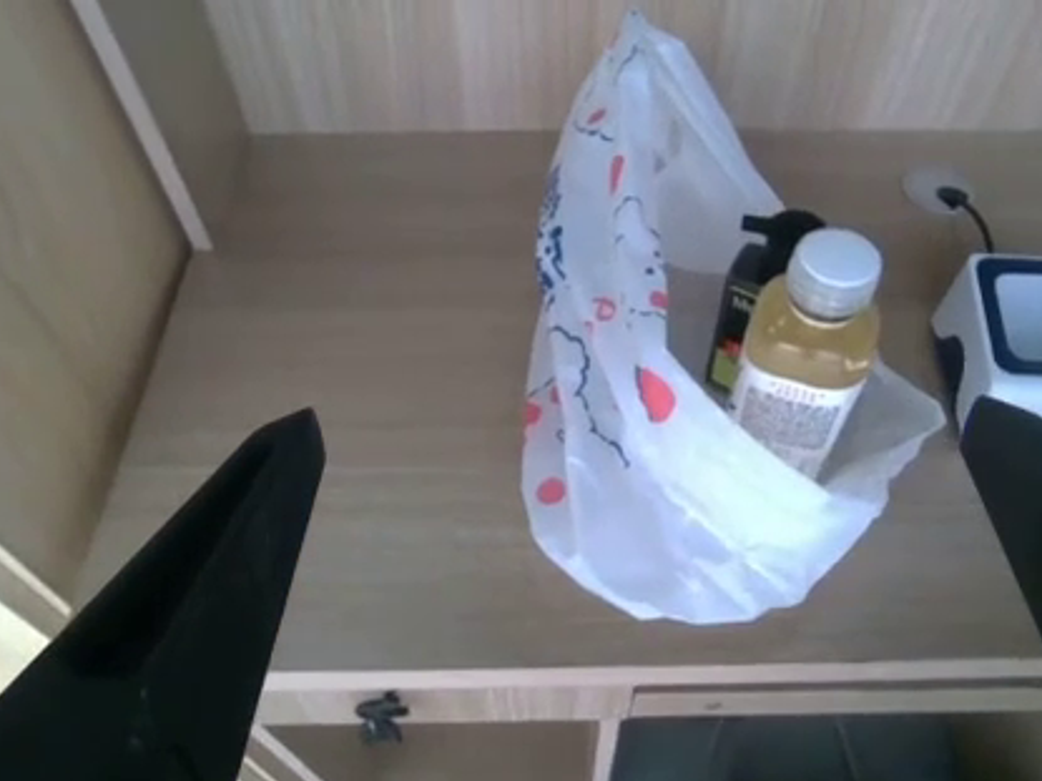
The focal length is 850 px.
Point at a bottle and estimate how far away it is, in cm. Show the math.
Location: (817, 322)
Edges: (751, 317), (867, 372)
Apparent size = √((867 - 751)² + (372 - 317)²) = 128 px
Real size ≈ 5.9 cm
Distance = focal length · real size / apparent size = 850 · 5.9 / 128 = 39.2 cm
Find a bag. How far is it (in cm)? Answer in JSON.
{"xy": [689, 528], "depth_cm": 41.6}
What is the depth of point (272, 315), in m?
0.583
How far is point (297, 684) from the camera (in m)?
0.455
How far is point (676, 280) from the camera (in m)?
0.565
